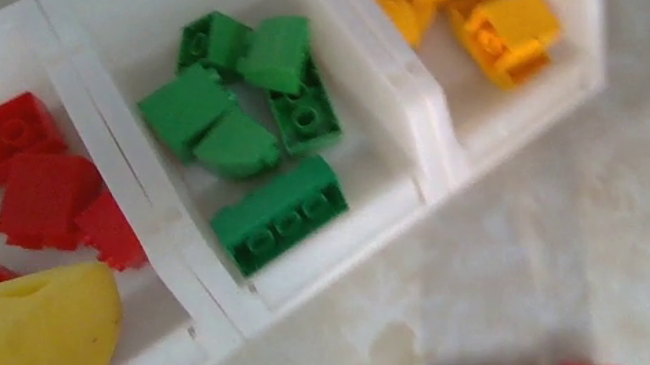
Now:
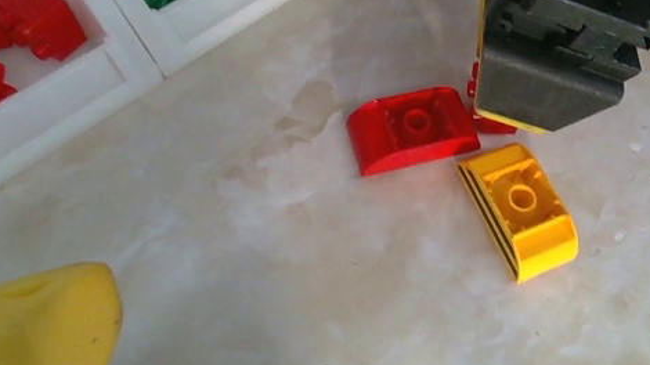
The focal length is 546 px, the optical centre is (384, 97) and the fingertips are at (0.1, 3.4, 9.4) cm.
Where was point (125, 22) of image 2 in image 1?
[214, 305]
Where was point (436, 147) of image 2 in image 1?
out of view
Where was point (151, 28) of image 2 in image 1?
[240, 307]
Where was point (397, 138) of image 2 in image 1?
out of view
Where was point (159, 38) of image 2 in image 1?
[247, 313]
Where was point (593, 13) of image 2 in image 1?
out of view
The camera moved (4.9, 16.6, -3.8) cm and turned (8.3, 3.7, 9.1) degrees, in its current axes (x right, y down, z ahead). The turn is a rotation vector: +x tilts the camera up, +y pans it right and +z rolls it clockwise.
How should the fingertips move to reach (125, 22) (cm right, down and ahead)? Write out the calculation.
Match in image 1: (214, 305)
Lens distortion: small
Corrected for the turn = (214, 305) rotated by (-8.3, -3.7, -9.1) degrees = (206, 438)
Disparity in y = 438 − 22 = 416 px
Pixels from centre = 438 − 97 = 341 px
Depth = (focal length × move down − pixels from centre × move ahead) ÷ disparity = (546 × 16.6 − 341 × (-3.8)) ÷ 416 = (9063.6 − (-1295.8)) ÷ 416 = 10359.4 ÷ 416 = 24.9 cm
Right of the camera = (x − centre x) × depth ÷ focal length = (125 − 384) × 24.9 ÷ 546 = -11.8 cm
Down from the camera = (y − centre y) × depth ÷ focal length = (22 − 97) × 24.9 ÷ 546 = -3.4 cm
Offset = (right, down, depth) − fingertips = (-11.8, -3.4, 24.9) − (0.1, 3.4, 9.4) = (-11.9, -6.8, 15.5) cm
Is that point where the fingertips would close? no
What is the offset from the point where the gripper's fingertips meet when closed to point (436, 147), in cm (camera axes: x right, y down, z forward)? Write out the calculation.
Match in image 1: out of view, so can't triangulate
Estimated depth ≈ 26.5 cm
Right of the camera = (x − centre x) × depth ÷ focal length = (436 − 384) × 26.5 ÷ 546 = 2.5 cm
Down from the camera = (y − centre y) × depth ÷ focal length = (147 − 97) × 26.5 ÷ 546 = 2.4 cm
Offset = (right, down, depth) − fingertips = (2.5, 2.4, 26.5) − (0.1, 3.4, 9.4) = (2.4, -1.0, 17.1) cm
Is that point where the fingertips would close? no
